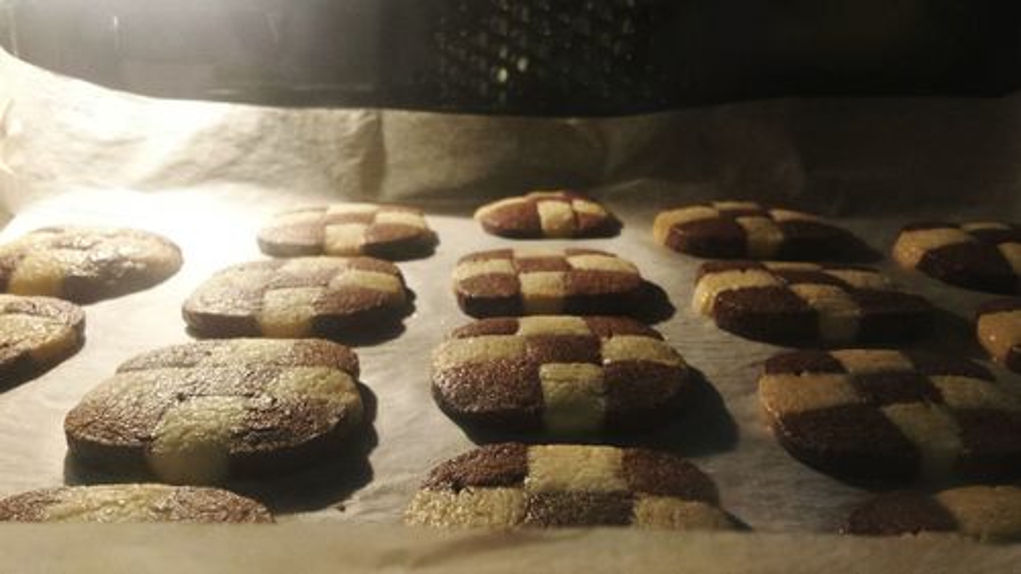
Operator: Let me know the depth of the surface at column 681, row 409. Use a full sentence.
Robot: The surface at column 681, row 409 has a depth from the camera of 25.9cm.
Operator: Give me the direct distance from the surface at column 917, row 403 to the cookie at pixel column 564, row 489. Use a full sentence.
Robot: Taking depth into account, the surface at column 917, row 403 and the cookie at pixel column 564, row 489 are 7.4cm apart.
Operator: Compute the norm of the vector from the surface at column 435, row 448 to the surface at column 681, row 409. Reply in plain English.
Robot: Straight-line distance, the surface at column 435, row 448 to the surface at column 681, row 409: 4.7cm.
